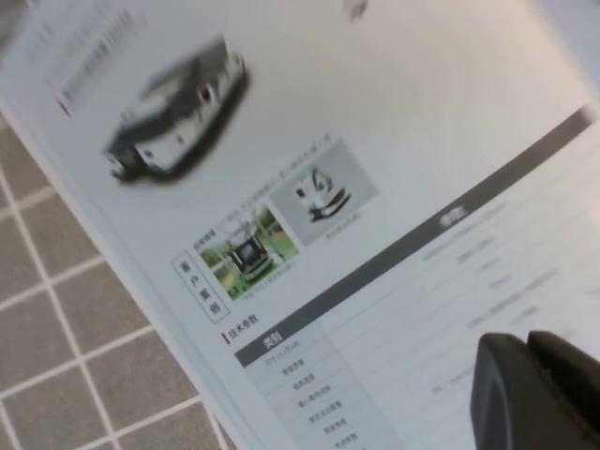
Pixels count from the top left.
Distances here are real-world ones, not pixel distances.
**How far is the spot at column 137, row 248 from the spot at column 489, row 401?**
Approximately 20.3 cm.

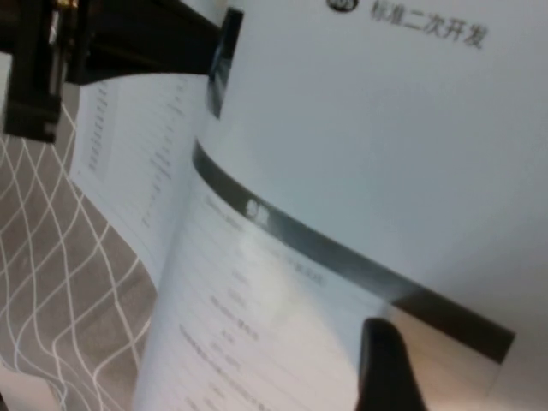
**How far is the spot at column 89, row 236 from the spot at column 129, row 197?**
Approximately 7.7 cm.

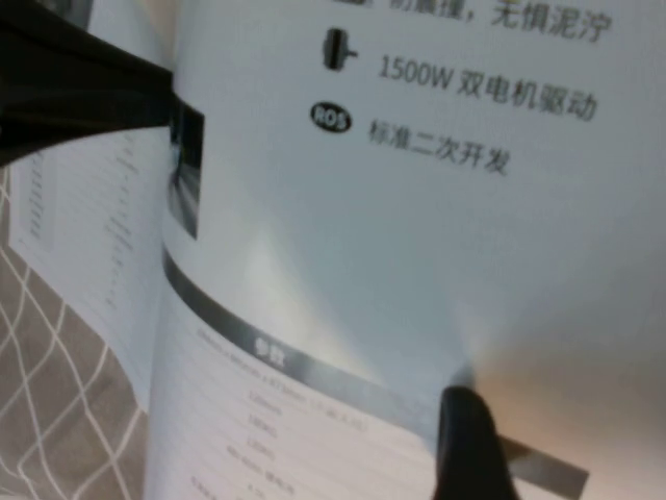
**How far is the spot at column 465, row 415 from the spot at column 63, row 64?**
Approximately 18.7 cm.

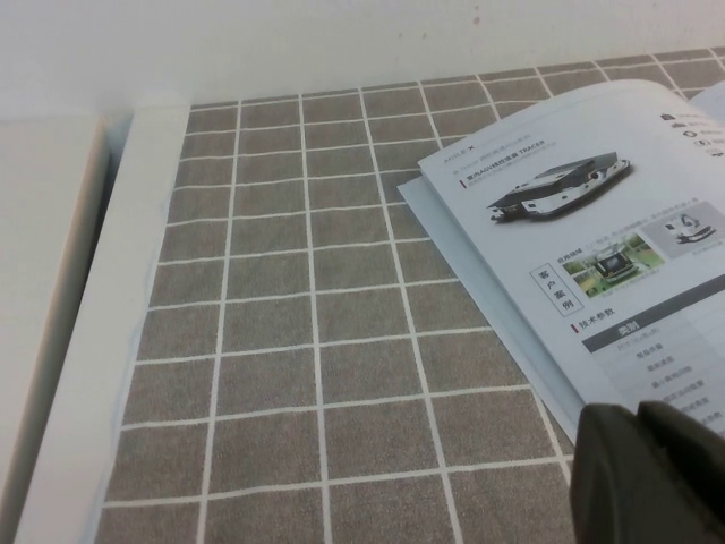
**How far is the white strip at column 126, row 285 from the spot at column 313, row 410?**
Approximately 14.8 cm.

